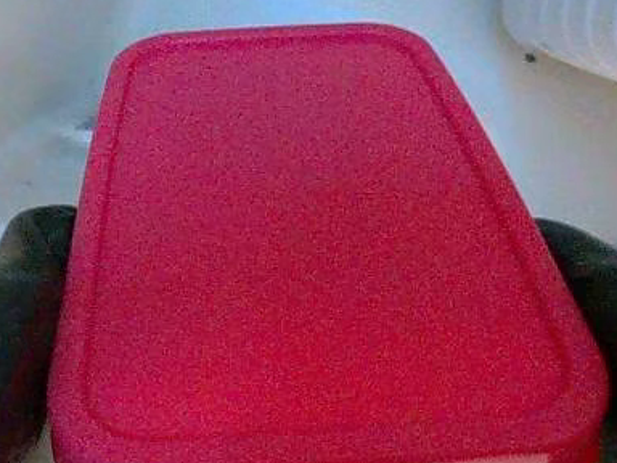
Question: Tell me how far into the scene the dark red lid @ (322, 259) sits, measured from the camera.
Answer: 3.0 in from the camera.

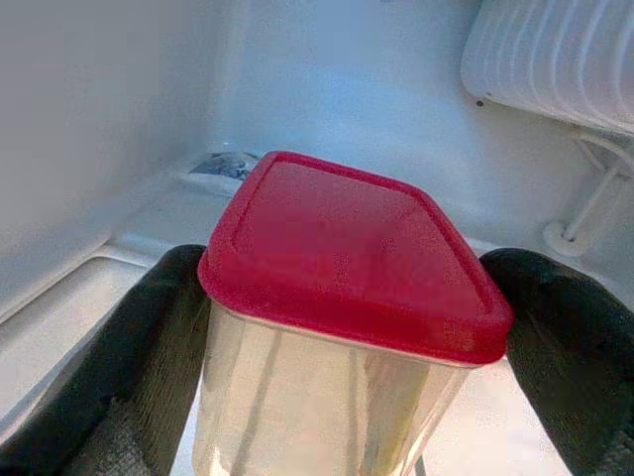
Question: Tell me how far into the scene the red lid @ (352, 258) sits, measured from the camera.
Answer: 3.2 in from the camera.

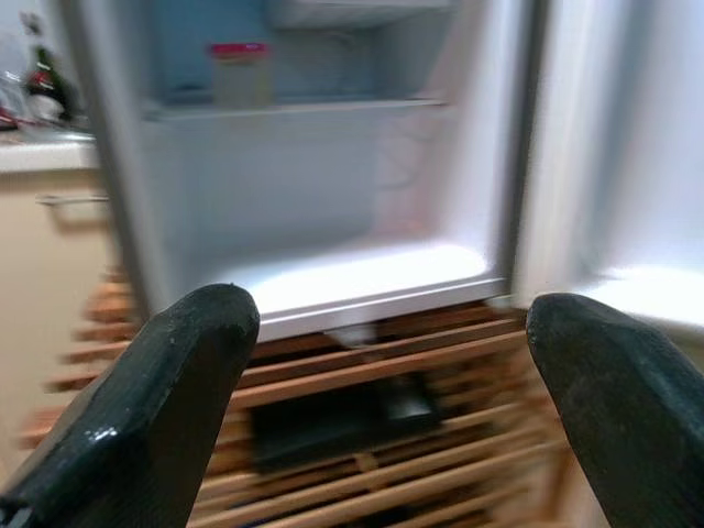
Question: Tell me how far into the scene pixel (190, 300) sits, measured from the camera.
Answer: 3.3 in from the camera.

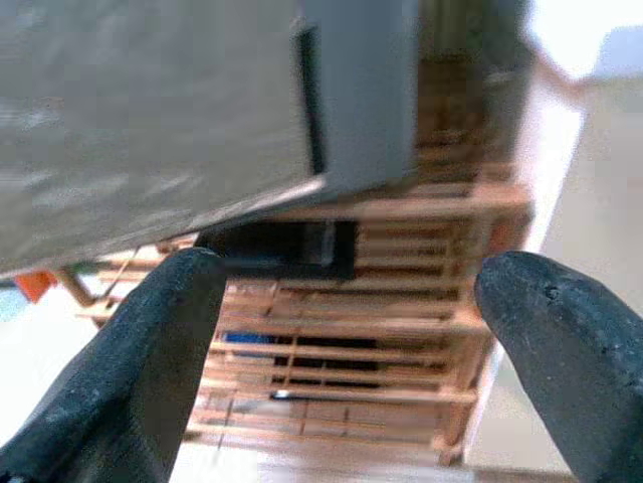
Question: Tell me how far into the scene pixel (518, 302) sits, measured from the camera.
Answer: 3.3 in from the camera.

